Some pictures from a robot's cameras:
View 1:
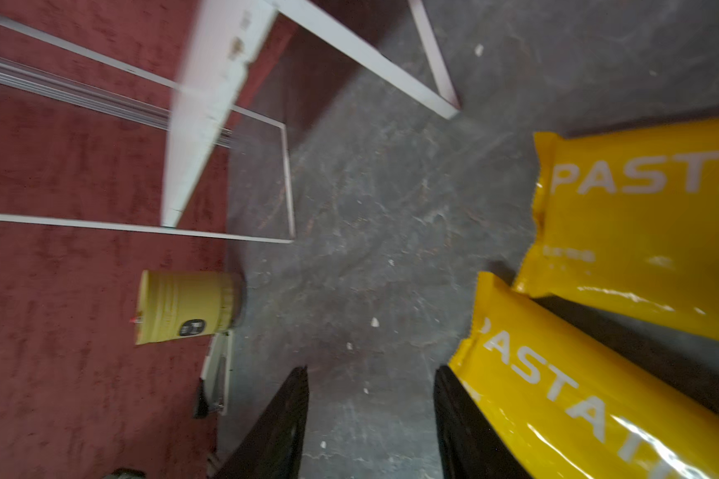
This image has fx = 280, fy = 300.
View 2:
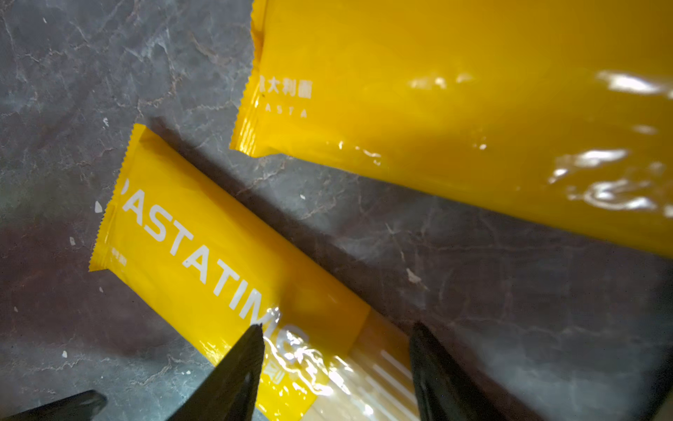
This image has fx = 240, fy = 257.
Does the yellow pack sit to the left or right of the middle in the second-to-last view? Right.
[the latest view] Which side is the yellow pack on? Left.
